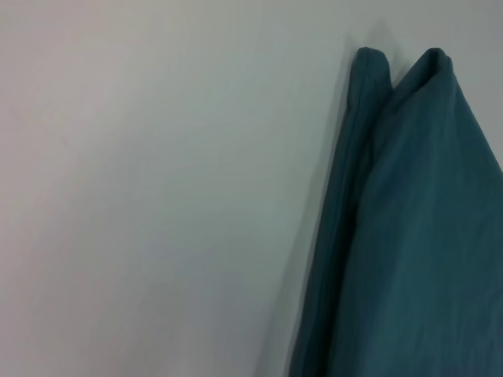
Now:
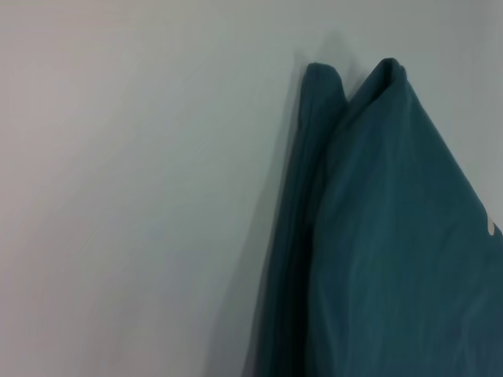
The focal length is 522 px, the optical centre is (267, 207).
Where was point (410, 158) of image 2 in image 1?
[449, 149]
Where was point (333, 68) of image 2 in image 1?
[382, 53]
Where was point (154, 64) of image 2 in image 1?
[222, 38]
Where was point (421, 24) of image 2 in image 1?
[461, 20]
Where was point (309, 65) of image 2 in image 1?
[359, 50]
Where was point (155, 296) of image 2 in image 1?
[220, 255]
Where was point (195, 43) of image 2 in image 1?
[258, 20]
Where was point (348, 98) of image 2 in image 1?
[394, 84]
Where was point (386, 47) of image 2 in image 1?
[428, 40]
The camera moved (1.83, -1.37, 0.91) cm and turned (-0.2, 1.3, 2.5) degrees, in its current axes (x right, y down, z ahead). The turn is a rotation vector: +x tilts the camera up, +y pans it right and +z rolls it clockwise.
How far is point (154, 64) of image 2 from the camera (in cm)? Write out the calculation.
Same point in image 1: (222, 38)
Lens distortion: small
With the camera's turn undone = (222, 38) rotated by (0.2, -1.3, -2.5) degrees = (203, 38)
Parallax in x = 203 - 154 = 49 px
Pixels from centre = 203 - 267 = -64 px
Depth = (focal length * move right - pixels from centre * move ahead) / parallax = (522 * 1.83 - (-64) * 0.91) / 49 = (955.26 - (-58.24)) / 49 = 1013.5 / 49 = 20.7 cm
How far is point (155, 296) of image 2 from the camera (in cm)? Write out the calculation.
Same point in image 1: (220, 255)
Lens distortion: small
With the camera's turn undone = (220, 255) rotated by (0.2, -1.3, -2.5) degrees = (210, 256)
Parallax in x = 210 - 155 = 55 px
Pixels from centre = 210 - 267 = -57 px
Depth = (focal length * move right - pixels from centre * move ahead) / parallax = (522 * 1.83 - (-57) * 0.91) / 55 = (955.26 - (-51.87)) / 55 = 1007.13 / 55 = 18.3 cm
